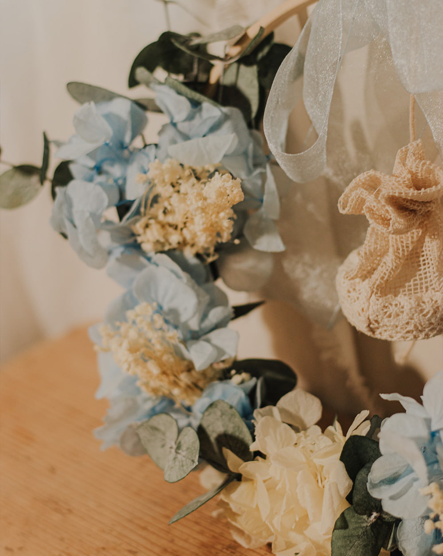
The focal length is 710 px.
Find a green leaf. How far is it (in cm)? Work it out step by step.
Position in the image: (169, 58)
Edges: (134, 60), (211, 64)
Size in pixels = sqrt((211 - 134)**2 + (64 - 60)**2) = 77 px
Real size ~ 3.9 cm
Distance from the camera = focal length * real size / size in pixels = 710 * 3.9 / 77 = 36.0 cm
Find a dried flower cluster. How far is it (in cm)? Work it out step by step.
Position in the image: (154, 356)
Edges: (115, 323), (200, 394)
Size in pixels = sqrt((200 - 115)**2 + (394 - 323)**2) = 111 px
Real size ~ 5.5 cm
Distance from the camera = focal length * real size / size in pixels = 710 * 5.5 / 111 = 35.2 cm
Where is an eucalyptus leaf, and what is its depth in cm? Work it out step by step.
Position in the image: (223, 434)
Edges: (217, 399), (228, 472)
Size in pixels = sqrt((228 - 217)**2 + (472 - 399)**2) = 74 px
Real size ~ 3.4 cm
Distance from the camera = focal length * real size / size in pixels = 710 * 3.4 / 74 = 32.6 cm
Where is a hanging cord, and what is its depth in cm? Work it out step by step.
Position in the image: (412, 119)
Edges: (412, 94), (412, 142)
Size in pixels = 142 - 94 = 48 px
Real size ~ 2.0 cm
Distance from the camera = focal length * real size / size in pixels = 710 * 2.0 / 48 = 29.6 cm
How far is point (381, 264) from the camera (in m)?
0.294
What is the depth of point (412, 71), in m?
0.267
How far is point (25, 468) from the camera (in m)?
0.395
